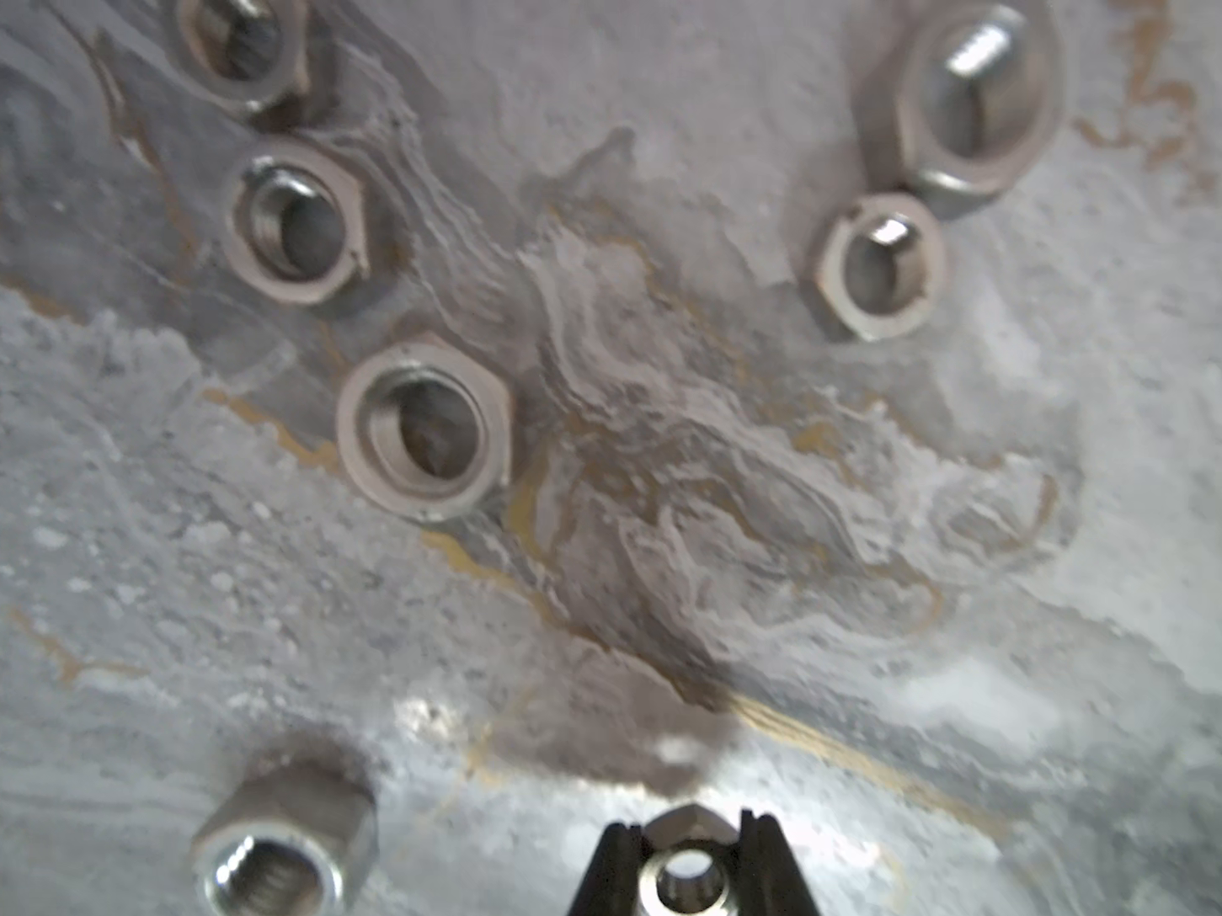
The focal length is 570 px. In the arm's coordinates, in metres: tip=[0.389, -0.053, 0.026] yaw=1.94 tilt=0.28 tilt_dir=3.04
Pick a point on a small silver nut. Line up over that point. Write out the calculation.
Small silver nut: pixel (683, 883)
Going straight down, the gripper lands at: (689, 837)
Offset right in the image ~ -0.001 m
Offset up in the image ~ -0.008 m
Image right, in the arm's axes = (cos(yaw), sin(yaw)) = (cos(1.94), sin(1.94)) = (-0.361, 0.933)
Image up, in the arm's axes = (-sin(yaw), cos(yaw)) = (-0.933, -0.361)
Move = offset right * image right + offset up * image up = -0.001 * (-0.361, 0.933) + (-0.008) * (-0.933, -0.361) = (0.008, 0.002) m
Target = tip + move = (0.389, -0.053) + (0.008, 0.002) = (0.397, -0.051) m
Length of the move = sqrt(0.008**2 + 0.002**2) = 0.008 m
Lined up to begin with (within 0.02 m)? 0.008 < 0.02, so yes
